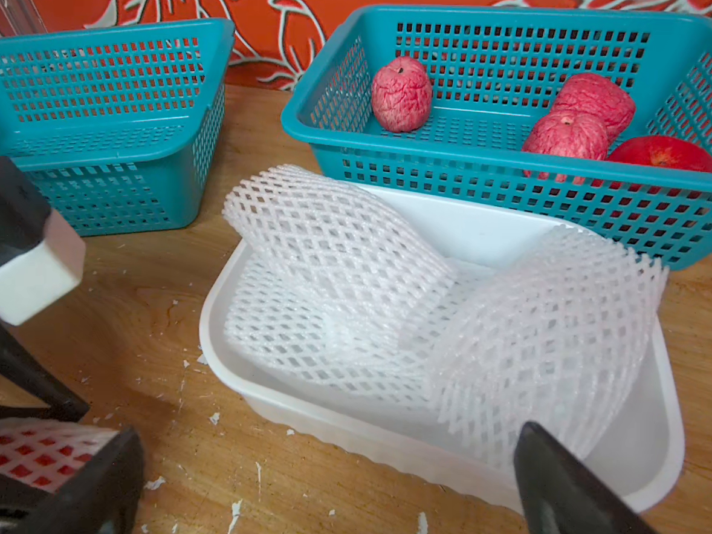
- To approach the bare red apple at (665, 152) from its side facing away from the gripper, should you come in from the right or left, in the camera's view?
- right
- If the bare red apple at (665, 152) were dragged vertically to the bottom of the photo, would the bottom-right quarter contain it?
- yes
